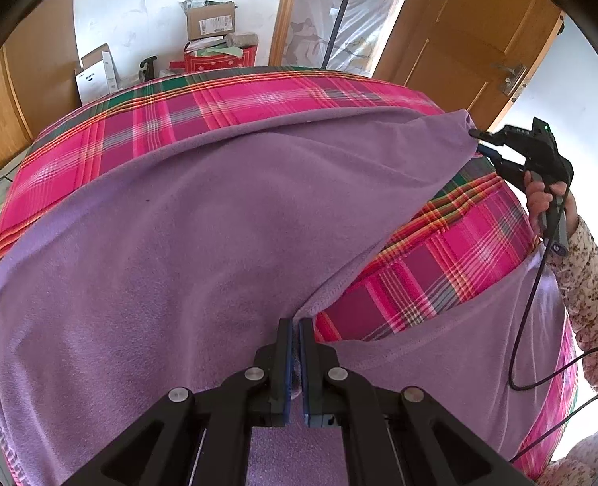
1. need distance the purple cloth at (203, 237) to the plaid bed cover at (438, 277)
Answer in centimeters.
17.8
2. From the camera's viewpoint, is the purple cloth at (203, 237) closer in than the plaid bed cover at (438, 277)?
yes
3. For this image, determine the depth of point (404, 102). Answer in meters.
0.365
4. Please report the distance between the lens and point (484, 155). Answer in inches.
11.8
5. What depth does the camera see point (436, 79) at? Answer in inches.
36.9
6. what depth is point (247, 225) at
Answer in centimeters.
15.6
